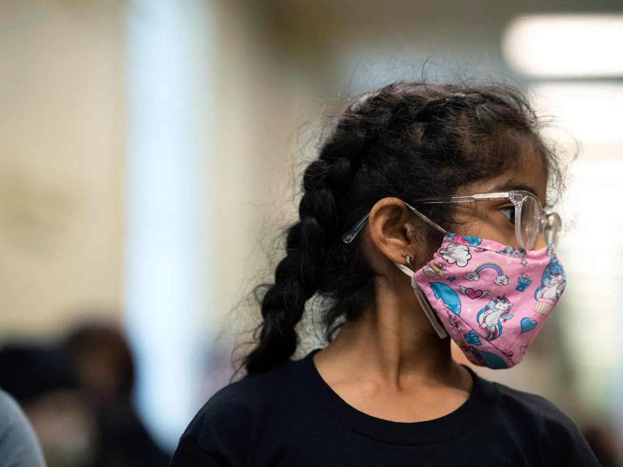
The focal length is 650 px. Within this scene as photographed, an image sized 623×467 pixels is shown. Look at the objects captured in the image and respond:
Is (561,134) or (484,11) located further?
(484,11)

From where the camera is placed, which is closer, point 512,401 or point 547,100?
point 512,401

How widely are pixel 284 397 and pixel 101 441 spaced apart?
1407 millimetres

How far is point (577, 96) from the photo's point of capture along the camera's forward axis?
4122 millimetres

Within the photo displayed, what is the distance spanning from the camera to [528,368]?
3701 mm

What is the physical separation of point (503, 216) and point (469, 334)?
233mm

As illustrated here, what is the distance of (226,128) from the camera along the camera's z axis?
4.30 meters

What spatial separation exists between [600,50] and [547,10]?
0.45 metres

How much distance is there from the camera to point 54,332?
271 cm

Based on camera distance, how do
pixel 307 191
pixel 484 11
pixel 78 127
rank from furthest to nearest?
pixel 484 11, pixel 78 127, pixel 307 191

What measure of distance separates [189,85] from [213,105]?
9.4 inches

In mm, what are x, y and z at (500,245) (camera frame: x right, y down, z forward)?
(355, 23, 1218)

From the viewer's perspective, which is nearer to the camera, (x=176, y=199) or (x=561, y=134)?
(x=561, y=134)

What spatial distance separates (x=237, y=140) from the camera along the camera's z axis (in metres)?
4.45

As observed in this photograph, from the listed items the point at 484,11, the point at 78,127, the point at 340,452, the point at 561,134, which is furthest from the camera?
the point at 484,11

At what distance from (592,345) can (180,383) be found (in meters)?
2.53

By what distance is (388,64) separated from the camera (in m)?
1.74

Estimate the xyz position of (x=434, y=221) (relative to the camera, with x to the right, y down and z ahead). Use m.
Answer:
(0.23, -0.02, 1.22)

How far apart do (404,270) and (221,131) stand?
3.19 meters

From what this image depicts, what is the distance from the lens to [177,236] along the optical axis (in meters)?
3.90

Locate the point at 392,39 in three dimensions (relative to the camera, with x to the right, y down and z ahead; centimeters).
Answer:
(48, -115, 386)

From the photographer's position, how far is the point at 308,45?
4.48 metres

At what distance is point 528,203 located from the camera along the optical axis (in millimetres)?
1230
